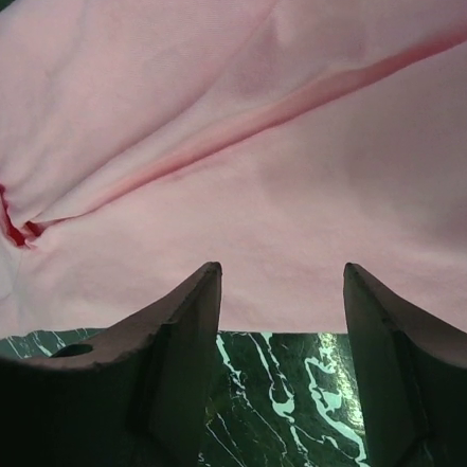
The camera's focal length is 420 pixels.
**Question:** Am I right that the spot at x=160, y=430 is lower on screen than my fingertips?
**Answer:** yes

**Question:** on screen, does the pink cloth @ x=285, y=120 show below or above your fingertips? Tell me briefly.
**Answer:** In the camera image, the pink cloth @ x=285, y=120 is above the fingertips.

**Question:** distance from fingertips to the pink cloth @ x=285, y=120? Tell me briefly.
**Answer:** roughly 6.3 cm

